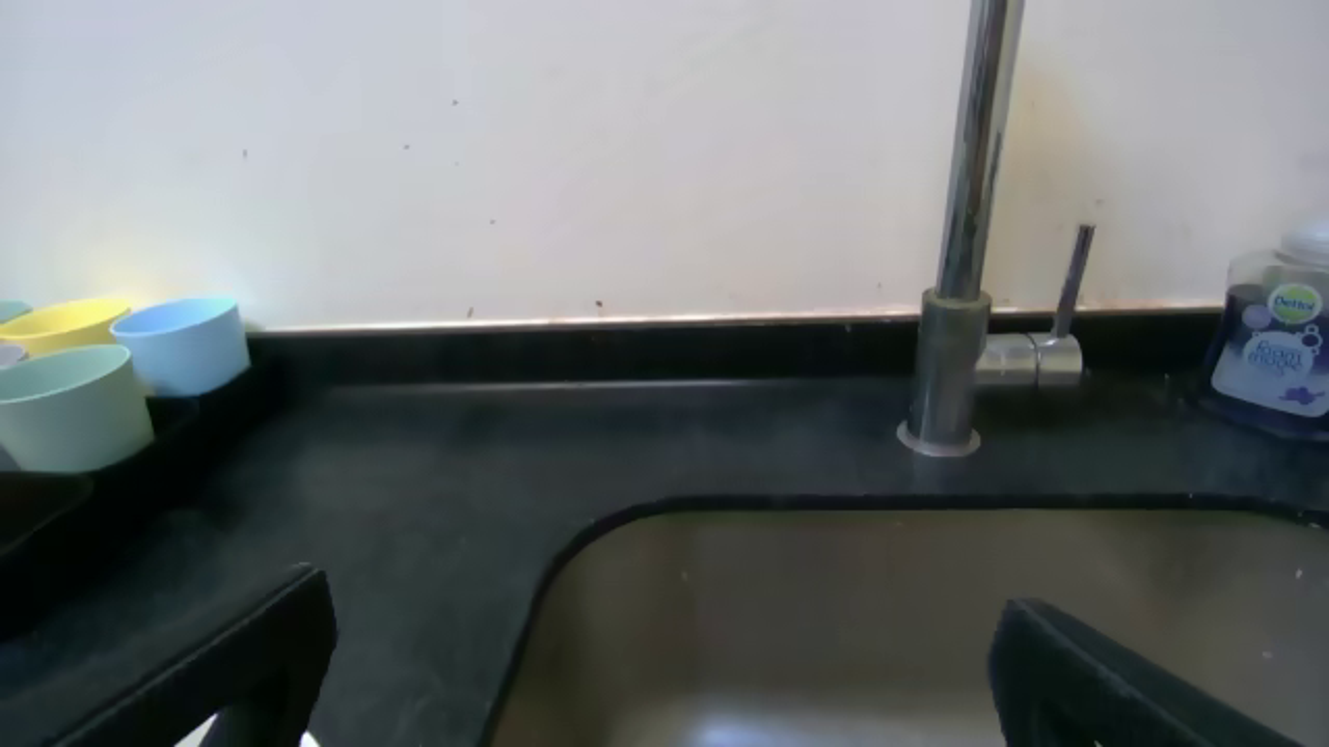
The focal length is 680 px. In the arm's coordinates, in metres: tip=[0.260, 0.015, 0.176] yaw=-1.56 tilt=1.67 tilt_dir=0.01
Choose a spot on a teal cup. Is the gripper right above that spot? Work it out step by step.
Teal cup: at (75, 424)
Spot straight below the gripper: below the image
Offset right in the image ≈ -0.359 m
Offset up in the image ≈ 0.223 m
Image right, in the arm's axes = (cos(yaw), sin(yaw)) = (cos(-1.56), sin(-1.56)) = (0.011, -1.000)
Image up, in the arm's axes = (-sin(yaw), cos(yaw)) = (1.000, 0.011)
Move = offset right × image right + offset up × image up = -0.359 × (0.011, -1.000) + 0.223 × (1.000, 0.011) = (0.219, 0.361) m
Target = tip + move = (0.260, 0.015) + (0.219, 0.361) = (0.479, 0.376) m
Distance to move = √(0.219² + 0.361²) = 0.422 m
Lined up (within 0.02 m)? 0.422 ≥ 0.02, so no
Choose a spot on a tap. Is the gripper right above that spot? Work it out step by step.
Tap: at (966, 355)
Spot straight below the gripper: below the image
Offset right in the image ≈ 0.137 m
Offset up in the image ≈ 0.273 m
Image right, in the arm's axes = (cos(yaw), sin(yaw)) = (cos(-1.56), sin(-1.56)) = (0.011, -1.000)
Image up, in the arm's axes = (-sin(yaw), cos(yaw)) = (1.000, 0.011)
Move = offset right × image right + offset up × image up = 0.137 × (0.011, -1.000) + 0.273 × (1.000, 0.011) = (0.275, -0.134) m
Target = tip + move = (0.260, 0.015) + (0.275, -0.134) = (0.535, -0.119) m
Distance to move = √(0.275² + (-0.134)²) = 0.306 m
Lined up (within 0.02 m)? 0.306 ≥ 0.02, so no
